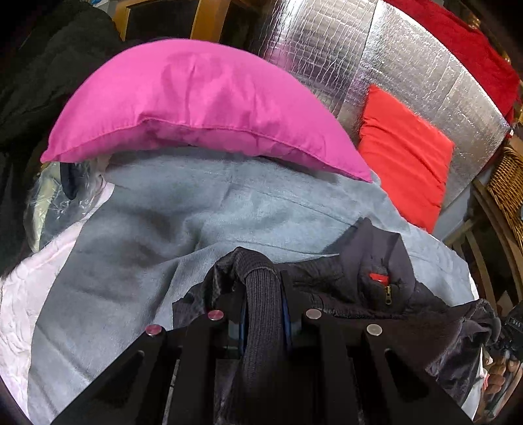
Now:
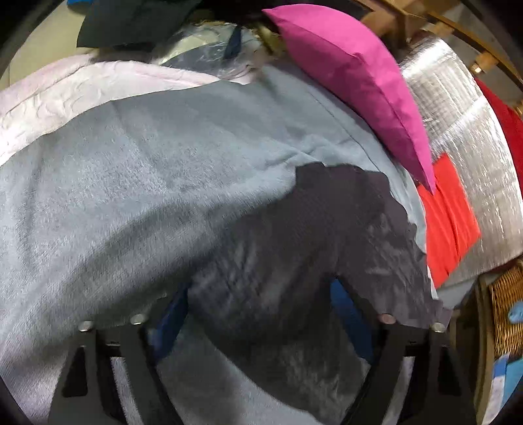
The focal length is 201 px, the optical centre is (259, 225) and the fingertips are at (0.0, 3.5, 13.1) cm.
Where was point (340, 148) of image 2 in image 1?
[223, 212]
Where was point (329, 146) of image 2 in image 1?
[210, 220]
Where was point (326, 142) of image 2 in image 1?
[205, 217]
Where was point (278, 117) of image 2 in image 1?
[148, 220]
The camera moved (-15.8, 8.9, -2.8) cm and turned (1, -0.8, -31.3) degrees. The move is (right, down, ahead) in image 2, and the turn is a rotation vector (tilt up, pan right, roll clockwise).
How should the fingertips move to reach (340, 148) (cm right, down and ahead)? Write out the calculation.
In image 1: (223, 212)
Lens distortion: too large to triangulate
Depth by eye ≈ 29.5 cm
Right of the camera ≈ 13.2 cm
Down from the camera ≈ -12.7 cm
From the fingertips = (right, down, depth) - fingertips = (13.2, -12.7, 29.5) - (0.0, 3.5, 13.1) = (13.2, -16.2, 16.4) cm
Between the fingers? no
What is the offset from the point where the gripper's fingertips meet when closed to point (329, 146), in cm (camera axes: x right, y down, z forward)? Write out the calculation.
In image 1: (210, 220)
Lens distortion: too large to triangulate
Depth by eye ≈ 29.3 cm
Right of the camera ≈ 11.3 cm
Down from the camera ≈ -12.7 cm
From the fingertips = (right, down, depth) - fingertips = (11.3, -12.7, 29.3) - (0.0, 3.5, 13.1) = (11.3, -16.2, 16.2) cm
Between the fingers? no
